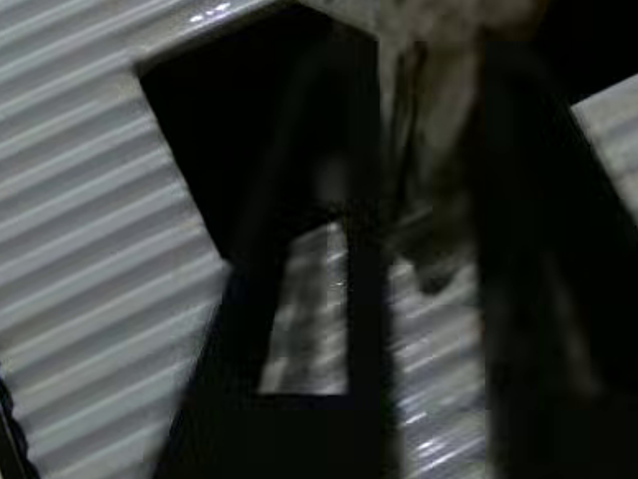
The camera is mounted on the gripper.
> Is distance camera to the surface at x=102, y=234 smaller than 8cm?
no
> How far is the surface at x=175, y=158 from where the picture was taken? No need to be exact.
approx. 13cm
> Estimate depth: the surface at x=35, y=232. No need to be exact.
approx. 13cm
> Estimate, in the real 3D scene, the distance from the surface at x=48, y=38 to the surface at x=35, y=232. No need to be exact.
approx. 3cm
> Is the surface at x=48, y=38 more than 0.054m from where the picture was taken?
yes
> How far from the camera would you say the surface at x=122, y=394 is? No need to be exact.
approx. 12cm
